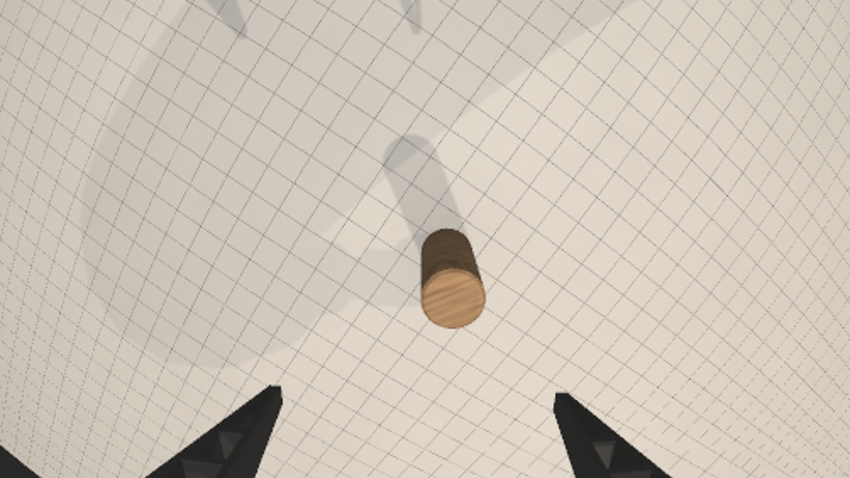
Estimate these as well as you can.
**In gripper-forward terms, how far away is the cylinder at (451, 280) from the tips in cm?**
~7.3 centimetres

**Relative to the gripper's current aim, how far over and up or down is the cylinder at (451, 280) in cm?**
1.2 centimetres to the right and 0.9 centimetres up

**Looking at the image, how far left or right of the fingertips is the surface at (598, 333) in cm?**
10.0 centimetres to the right

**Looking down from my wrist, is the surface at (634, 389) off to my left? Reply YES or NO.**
NO

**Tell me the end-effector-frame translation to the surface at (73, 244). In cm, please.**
21.2 centimetres to the left, 0.7 centimetres up and 13.4 centimetres forward

